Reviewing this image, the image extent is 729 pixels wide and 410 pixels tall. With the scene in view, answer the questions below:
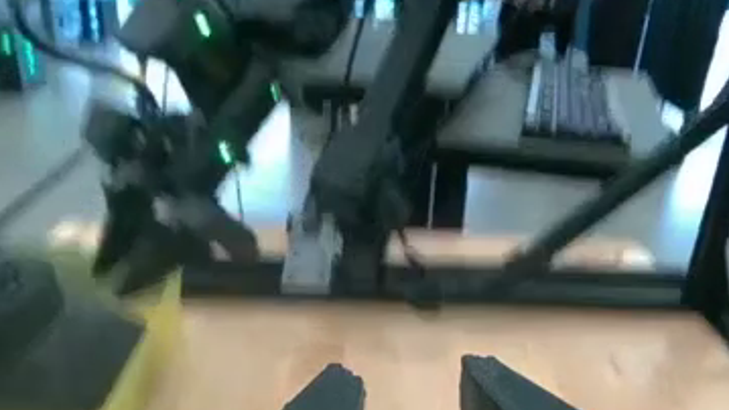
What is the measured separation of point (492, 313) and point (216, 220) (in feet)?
1.152

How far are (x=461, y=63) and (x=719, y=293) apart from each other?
638mm

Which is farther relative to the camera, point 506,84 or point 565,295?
point 506,84

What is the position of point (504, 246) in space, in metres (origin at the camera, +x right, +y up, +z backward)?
(0.172, -0.052, -0.818)

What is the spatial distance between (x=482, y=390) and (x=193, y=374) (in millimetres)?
521

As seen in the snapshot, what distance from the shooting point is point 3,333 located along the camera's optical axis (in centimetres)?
46.1

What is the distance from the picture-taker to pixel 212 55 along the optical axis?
45.0cm

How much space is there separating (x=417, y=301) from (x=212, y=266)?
0.228 metres

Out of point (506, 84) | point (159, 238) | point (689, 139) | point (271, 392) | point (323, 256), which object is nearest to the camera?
point (159, 238)

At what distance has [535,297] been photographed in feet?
2.267

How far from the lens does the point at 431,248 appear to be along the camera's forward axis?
2.631 feet

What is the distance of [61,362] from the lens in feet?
1.529

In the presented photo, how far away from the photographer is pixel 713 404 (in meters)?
0.556

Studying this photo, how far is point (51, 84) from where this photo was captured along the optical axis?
5.021m

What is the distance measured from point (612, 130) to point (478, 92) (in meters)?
0.352

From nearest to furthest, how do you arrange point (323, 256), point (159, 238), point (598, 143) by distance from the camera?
point (159, 238)
point (323, 256)
point (598, 143)

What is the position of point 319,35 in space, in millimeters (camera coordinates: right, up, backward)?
(-34, 125, -501)

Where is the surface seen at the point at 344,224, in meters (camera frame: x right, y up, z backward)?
(-0.022, -0.021, -0.689)

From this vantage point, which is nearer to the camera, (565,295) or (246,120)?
(246,120)

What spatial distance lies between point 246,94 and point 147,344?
0.210m

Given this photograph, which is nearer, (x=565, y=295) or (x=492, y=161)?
(x=565, y=295)

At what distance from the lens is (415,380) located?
570 mm

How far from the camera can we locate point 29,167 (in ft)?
11.268
